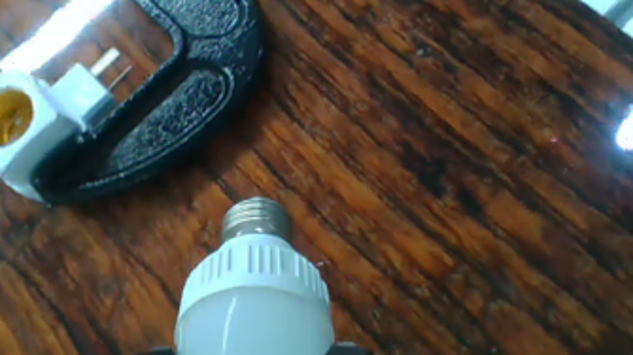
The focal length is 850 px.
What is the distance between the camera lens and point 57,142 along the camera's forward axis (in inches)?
14.88

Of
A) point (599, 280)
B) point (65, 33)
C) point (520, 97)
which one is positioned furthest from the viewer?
point (65, 33)

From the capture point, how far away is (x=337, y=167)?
0.384m

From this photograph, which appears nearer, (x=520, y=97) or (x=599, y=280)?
(x=599, y=280)

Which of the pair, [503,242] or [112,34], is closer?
[503,242]

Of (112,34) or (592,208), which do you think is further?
(112,34)

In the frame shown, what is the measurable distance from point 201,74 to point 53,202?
9.0cm

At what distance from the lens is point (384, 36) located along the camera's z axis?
396 mm

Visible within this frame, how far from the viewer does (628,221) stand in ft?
1.167

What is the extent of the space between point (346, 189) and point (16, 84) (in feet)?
0.507

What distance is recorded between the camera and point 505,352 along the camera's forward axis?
1.152 ft

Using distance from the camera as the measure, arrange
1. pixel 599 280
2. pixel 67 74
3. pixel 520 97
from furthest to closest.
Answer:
1. pixel 67 74
2. pixel 520 97
3. pixel 599 280

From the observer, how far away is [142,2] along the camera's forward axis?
1.339 ft

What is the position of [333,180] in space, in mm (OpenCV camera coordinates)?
(8, 1, 383)

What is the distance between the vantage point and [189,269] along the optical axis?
384 mm

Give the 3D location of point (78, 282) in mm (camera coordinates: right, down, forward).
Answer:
(-110, 48, 392)

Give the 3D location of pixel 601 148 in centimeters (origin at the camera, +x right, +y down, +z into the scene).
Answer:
(11.9, -1.3, 36.5)

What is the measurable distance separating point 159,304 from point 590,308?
181 millimetres

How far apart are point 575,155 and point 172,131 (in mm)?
175

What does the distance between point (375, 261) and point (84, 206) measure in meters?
0.140

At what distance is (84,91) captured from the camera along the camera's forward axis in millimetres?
397

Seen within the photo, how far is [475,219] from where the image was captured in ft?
1.203

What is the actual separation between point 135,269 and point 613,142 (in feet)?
0.706
